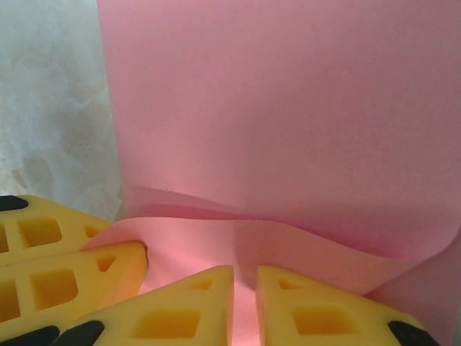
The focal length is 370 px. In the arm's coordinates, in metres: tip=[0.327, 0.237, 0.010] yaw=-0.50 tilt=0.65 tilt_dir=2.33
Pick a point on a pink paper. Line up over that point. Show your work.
Pink paper: pixel (308, 69)
Spot straight below the gripper: (248, 282)
Error right in the picture ≈ 0.015 m
Error up in the picture ≈ 0.054 m
Picture right, in the arm's axes = (cos(yaw), sin(yaw)) = (cos(-0.50), sin(-0.50)) = (0.878, -0.479)
Picture up, in the arm's axes = (-sin(yaw), cos(yaw)) = (0.479, 0.878)
Move = error right · picture right + error up · picture up = 0.015 · (0.878, -0.479) + 0.054 · (0.479, 0.878) = (0.039, 0.040) m
Target = tip + move = (0.327, 0.237) + (0.039, 0.040) = (0.366, 0.277) m
Distance to move = √(0.039² + 0.040²) = 0.056 m
Lined up before the move (within 0.02 m)? 0.056 ≥ 0.02, so no
